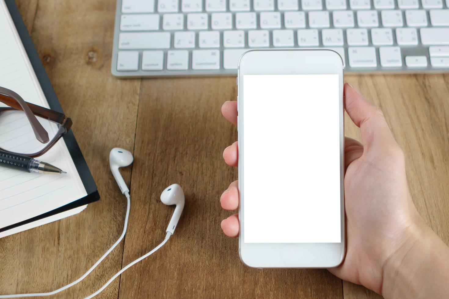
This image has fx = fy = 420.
The white smartphone is approximately 7 cm in width.
The estimate for the length of the keyboard key at (x=144, y=40) is 4 cm.
The longest measurement of the white earbud at (x=172, y=199) is around 3 cm.
The z-distance from the camera to the keyboard key at (x=144, y=40) is 33 cm.
Looking through the camera, the white smartphone is about 28 cm away.
The depth of the white earbud at (x=172, y=199) is 28 cm.
